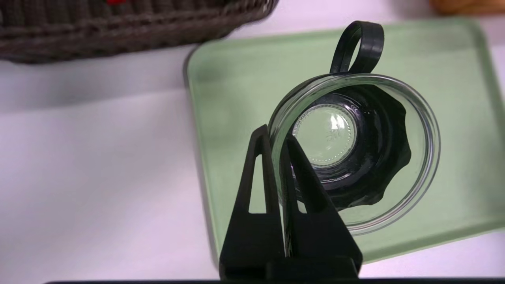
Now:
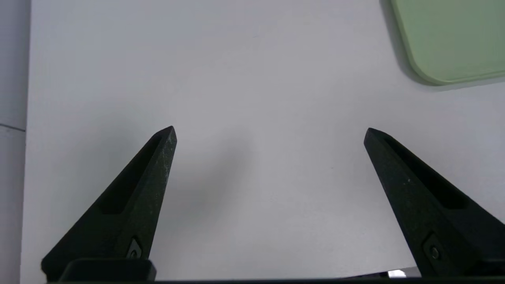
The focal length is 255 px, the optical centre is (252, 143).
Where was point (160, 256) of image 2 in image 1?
out of view
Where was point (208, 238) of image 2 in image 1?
out of view
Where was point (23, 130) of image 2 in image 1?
out of view
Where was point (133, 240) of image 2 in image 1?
on the gripper
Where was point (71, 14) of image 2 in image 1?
out of view
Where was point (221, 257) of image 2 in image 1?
out of view
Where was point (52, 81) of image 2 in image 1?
out of view
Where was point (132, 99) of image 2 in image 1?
out of view
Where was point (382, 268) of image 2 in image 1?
out of view
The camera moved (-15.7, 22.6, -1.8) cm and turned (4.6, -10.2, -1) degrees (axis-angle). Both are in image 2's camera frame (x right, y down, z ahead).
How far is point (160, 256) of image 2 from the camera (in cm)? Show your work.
Same point in image 1: out of view, so can't triangulate
Depth by eye ≈ 24.6 cm
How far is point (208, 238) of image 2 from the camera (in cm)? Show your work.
Same point in image 1: out of view, so can't triangulate
Depth by eye ≈ 24.7 cm
